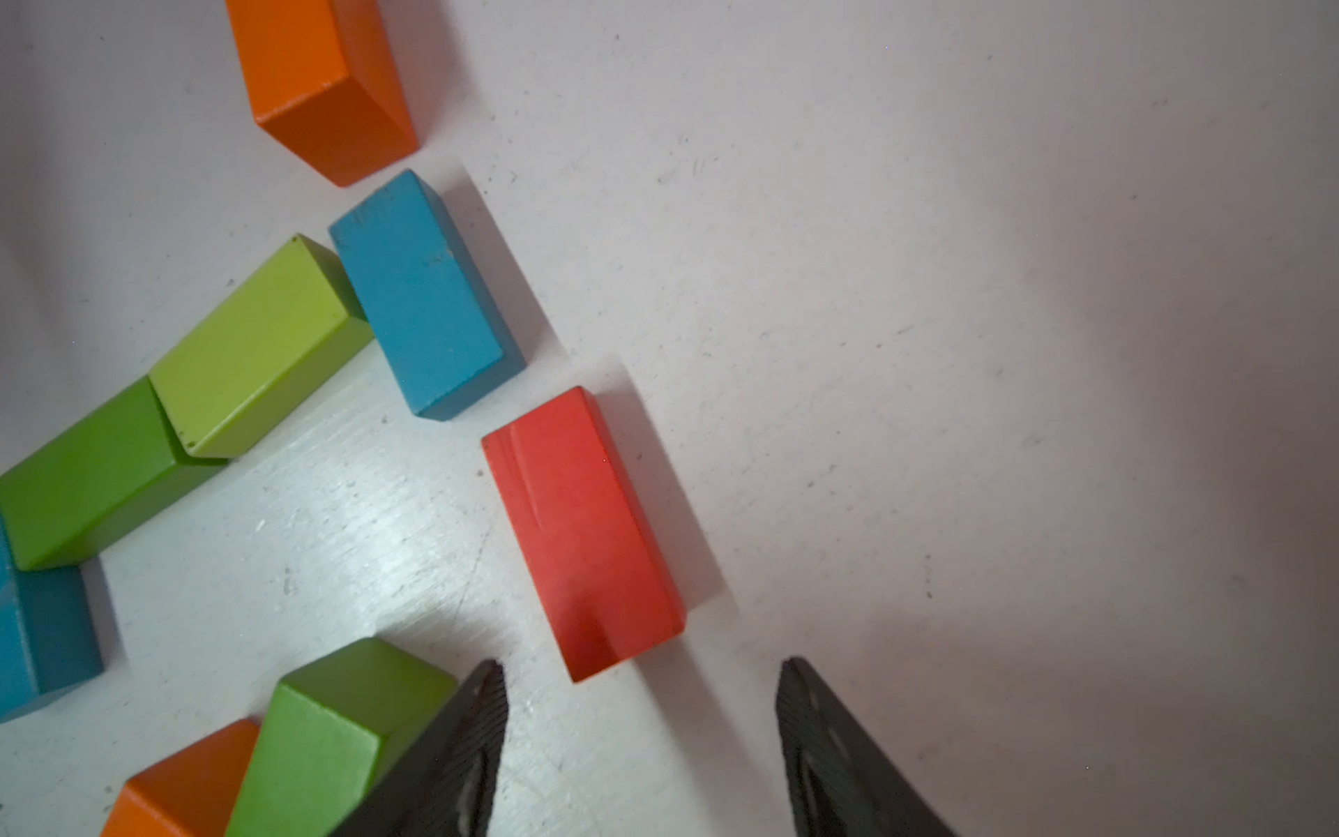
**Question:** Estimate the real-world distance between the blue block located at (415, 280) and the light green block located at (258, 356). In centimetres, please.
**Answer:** The distance is about 5.1 centimetres.

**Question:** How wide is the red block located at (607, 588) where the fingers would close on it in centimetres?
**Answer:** Close to 3.1 centimetres.

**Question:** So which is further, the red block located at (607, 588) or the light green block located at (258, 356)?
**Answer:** The light green block is more distant.

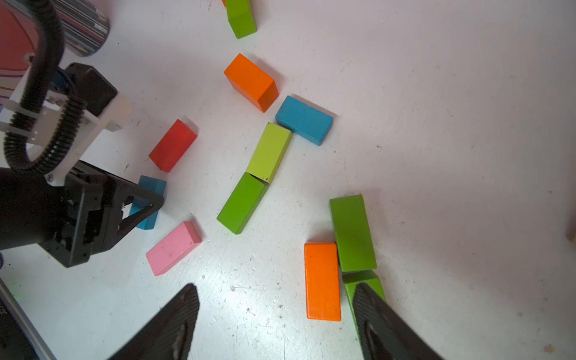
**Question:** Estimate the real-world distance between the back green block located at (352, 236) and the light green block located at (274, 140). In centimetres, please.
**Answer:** The distance is about 12.3 centimetres.

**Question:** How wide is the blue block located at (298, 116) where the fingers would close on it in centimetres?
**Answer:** Close to 3.2 centimetres.

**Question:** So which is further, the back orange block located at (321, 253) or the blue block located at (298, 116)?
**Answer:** The blue block is more distant.

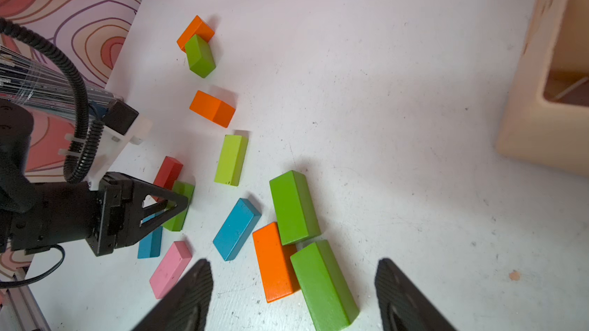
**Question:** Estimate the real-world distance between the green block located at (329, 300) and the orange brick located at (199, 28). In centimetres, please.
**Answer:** The distance is about 41.6 centimetres.

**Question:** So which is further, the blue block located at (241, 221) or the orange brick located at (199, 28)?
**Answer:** The orange brick is more distant.

